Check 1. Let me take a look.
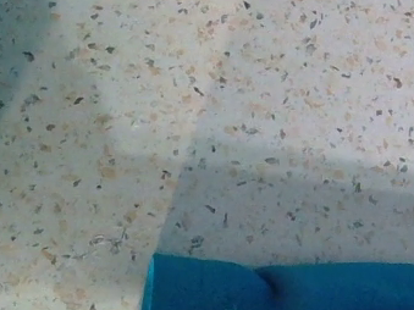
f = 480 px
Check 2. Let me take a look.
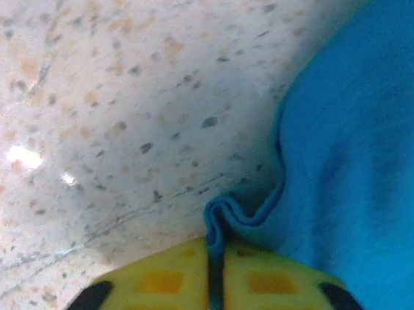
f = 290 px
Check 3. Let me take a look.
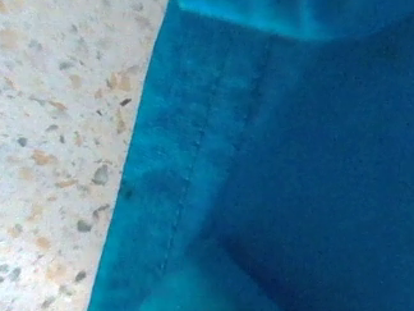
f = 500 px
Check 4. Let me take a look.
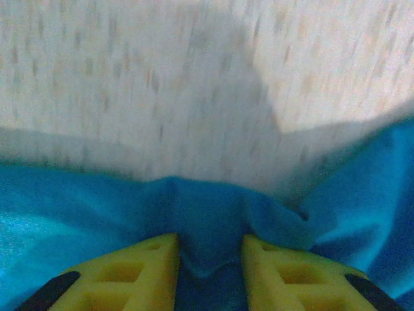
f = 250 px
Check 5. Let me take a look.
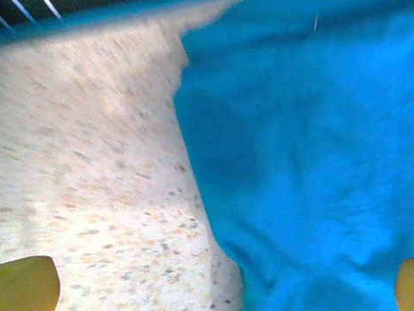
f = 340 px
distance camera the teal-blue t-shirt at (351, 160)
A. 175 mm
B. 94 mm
A.
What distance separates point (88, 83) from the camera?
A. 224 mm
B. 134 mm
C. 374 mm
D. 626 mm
A.
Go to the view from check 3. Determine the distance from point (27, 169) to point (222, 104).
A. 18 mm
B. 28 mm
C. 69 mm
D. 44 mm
D.
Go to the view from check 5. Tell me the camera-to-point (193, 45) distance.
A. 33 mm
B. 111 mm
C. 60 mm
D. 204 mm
D.
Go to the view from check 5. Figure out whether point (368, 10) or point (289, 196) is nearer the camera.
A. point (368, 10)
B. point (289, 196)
B.
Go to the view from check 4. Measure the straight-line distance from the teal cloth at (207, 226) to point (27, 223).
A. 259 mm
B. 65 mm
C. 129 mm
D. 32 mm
B.
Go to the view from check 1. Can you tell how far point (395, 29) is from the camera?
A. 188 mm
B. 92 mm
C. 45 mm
A.
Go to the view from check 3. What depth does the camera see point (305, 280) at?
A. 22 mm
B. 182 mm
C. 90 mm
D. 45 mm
C.
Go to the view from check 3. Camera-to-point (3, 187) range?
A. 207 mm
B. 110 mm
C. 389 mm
B.
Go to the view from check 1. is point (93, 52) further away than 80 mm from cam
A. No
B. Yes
B.
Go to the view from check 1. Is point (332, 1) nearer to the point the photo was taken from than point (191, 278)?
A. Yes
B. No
B.
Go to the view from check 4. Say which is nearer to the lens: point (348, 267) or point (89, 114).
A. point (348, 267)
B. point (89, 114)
A.
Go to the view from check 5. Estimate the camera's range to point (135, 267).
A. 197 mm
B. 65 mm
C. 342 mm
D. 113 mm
A.
